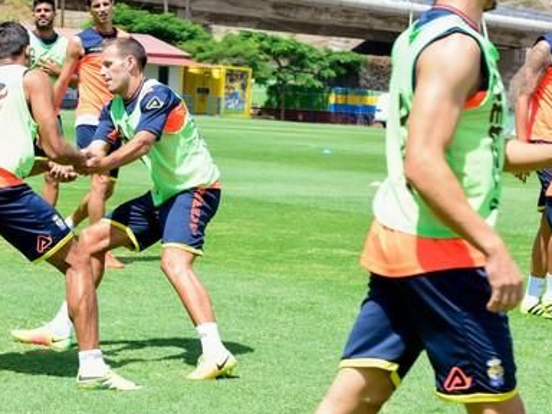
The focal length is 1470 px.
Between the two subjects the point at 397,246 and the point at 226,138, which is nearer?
the point at 397,246

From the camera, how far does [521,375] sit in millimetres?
8998

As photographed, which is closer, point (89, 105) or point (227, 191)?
point (89, 105)

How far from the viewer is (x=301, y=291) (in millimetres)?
12294

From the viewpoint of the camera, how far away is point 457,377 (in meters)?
4.93

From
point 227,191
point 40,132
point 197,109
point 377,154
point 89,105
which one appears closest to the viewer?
point 40,132

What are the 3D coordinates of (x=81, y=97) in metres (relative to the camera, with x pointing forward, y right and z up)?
(13.68, -1.80, 1.02)

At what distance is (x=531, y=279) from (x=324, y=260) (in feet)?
9.57

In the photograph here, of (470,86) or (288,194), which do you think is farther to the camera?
(288,194)

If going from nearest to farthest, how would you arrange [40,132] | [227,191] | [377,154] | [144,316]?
[40,132] < [144,316] < [227,191] < [377,154]

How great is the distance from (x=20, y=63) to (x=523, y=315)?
4938mm

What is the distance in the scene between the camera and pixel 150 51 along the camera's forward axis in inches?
3007

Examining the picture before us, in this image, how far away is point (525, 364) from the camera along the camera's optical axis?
944 cm

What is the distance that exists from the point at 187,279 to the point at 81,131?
495 centimetres

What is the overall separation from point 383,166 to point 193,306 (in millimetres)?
24215

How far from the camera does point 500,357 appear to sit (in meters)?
4.91

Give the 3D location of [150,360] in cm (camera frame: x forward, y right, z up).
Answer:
(917, -78, -95)

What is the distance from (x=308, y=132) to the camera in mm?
53043

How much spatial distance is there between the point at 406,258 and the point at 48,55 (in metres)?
8.89

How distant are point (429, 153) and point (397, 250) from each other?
43 centimetres

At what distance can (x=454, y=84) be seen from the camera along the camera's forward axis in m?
4.69

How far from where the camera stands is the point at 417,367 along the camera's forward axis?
356 inches

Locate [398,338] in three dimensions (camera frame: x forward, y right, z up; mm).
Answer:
(5101, 426, -456)
